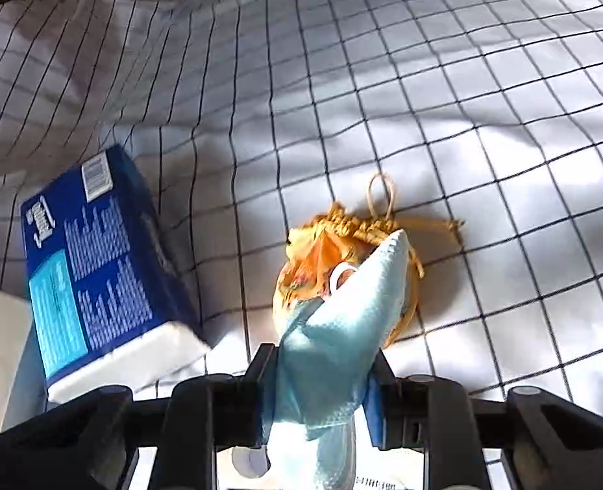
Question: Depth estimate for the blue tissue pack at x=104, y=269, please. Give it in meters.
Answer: 0.276 meters

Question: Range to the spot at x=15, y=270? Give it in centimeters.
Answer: 37.6 centimeters

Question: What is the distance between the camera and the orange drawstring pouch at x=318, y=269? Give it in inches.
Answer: 10.1 inches

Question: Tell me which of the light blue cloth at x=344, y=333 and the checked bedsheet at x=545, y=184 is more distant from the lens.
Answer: the checked bedsheet

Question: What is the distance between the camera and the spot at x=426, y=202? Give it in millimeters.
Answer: 298 millimeters

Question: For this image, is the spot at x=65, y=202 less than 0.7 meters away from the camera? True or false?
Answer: true

